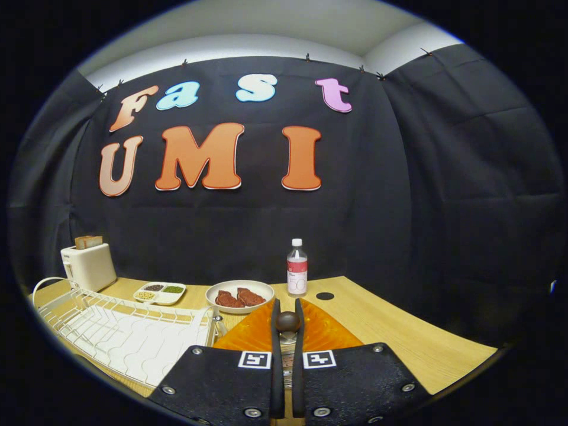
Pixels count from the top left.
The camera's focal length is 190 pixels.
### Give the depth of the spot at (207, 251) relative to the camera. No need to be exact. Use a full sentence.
The spot at (207, 251) lies at roughly 66 centimeters from the camera.

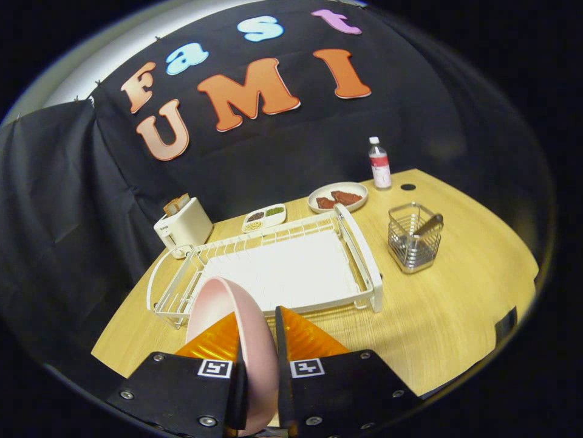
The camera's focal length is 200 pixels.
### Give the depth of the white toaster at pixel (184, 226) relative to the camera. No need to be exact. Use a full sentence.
The white toaster at pixel (184, 226) lies at roughly 55 centimeters from the camera.

